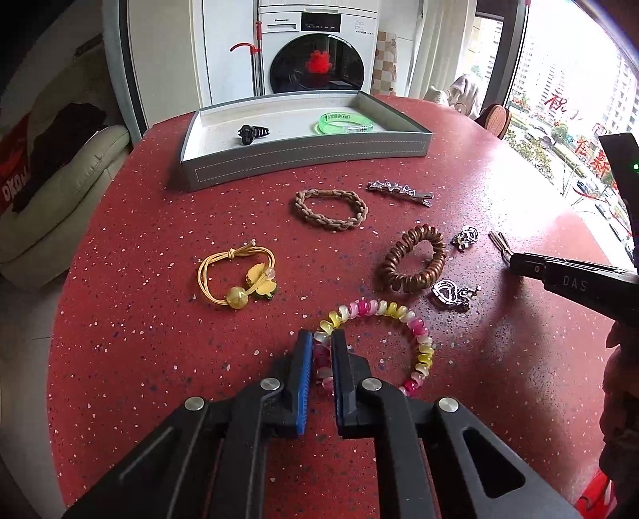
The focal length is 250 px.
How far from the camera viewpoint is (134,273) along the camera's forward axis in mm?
160

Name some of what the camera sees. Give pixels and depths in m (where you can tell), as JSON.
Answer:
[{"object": "braided tan band", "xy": [330, 209]}, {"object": "silver bar clip", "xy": [399, 191], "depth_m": 0.212}, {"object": "sofa", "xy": [52, 192]}, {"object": "brown spiral tie", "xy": [415, 264]}, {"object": "bead", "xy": [240, 276], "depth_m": 0.161}, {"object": "grey tray", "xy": [304, 160], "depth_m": 0.234}]

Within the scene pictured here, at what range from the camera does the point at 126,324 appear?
0.443ft

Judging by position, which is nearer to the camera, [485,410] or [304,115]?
[485,410]

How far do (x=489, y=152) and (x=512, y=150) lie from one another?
0.129 meters

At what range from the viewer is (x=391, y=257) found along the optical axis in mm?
163

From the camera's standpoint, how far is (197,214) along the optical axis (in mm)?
197

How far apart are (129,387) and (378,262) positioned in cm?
19.4

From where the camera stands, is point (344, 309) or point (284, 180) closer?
point (344, 309)

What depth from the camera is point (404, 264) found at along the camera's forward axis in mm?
173

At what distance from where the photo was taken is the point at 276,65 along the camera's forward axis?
86.7 centimetres

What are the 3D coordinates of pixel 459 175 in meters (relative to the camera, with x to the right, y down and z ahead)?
(0.174, -0.125, 0.262)

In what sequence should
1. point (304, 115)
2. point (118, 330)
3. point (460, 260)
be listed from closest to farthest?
point (118, 330) < point (460, 260) < point (304, 115)

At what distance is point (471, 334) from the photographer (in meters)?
0.141

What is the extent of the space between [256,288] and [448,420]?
12.5cm

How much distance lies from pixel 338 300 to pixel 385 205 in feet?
0.353

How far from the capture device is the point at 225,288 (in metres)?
0.155

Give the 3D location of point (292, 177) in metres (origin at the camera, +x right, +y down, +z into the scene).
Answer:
(-0.029, -0.095, 0.230)
